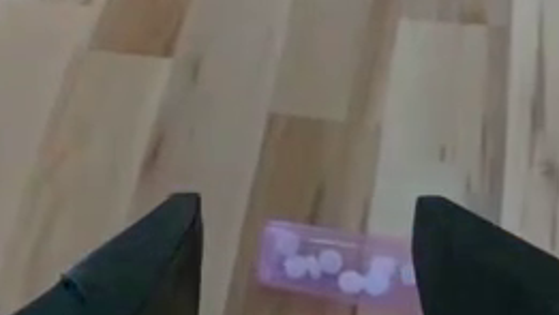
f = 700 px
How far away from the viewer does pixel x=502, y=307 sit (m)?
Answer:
Roughly 0.080m from the viewpoint.
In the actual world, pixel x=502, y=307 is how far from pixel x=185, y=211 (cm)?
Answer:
About 4.4cm, straight-line.
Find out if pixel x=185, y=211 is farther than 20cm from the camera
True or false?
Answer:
False.
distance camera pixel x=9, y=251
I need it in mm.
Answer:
It's about 258mm away.
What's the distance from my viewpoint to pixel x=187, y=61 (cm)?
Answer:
Approximately 28.3cm.
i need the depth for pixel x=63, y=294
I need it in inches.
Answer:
Its depth is about 2.8in.
